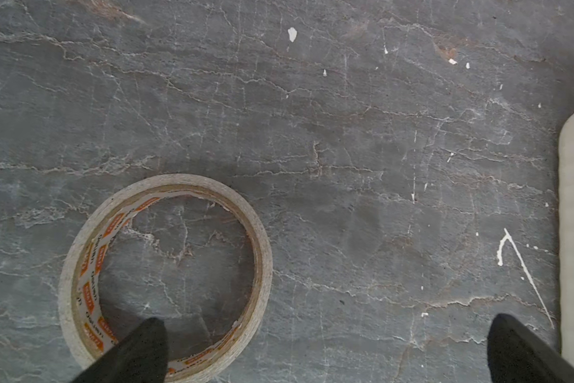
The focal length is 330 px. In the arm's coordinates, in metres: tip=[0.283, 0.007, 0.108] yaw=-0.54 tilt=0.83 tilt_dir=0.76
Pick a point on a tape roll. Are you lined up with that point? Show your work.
Tape roll: at (173, 181)
Spot straight below the gripper: (278, 311)
Gap right in the picture ≈ -0.059 m
Gap up in the picture ≈ 0.059 m
Picture right, in the arm's axes = (cos(yaw), sin(yaw)) = (cos(-0.54), sin(-0.54)) = (0.858, -0.514)
Picture up, in the arm's axes = (-sin(yaw), cos(yaw)) = (0.514, 0.858)
Move = gap right × picture right + gap up × picture up = -0.059 × (0.858, -0.514) + 0.059 × (0.514, 0.858) = (-0.020, 0.081) m
Goal = tip + move = (0.283, 0.007) + (-0.020, 0.081) = (0.263, 0.088) m
Distance to move = √((-0.020)² + 0.081²) = 0.083 m
Lined up (within 0.02 m)? 0.083 ≥ 0.02, so no
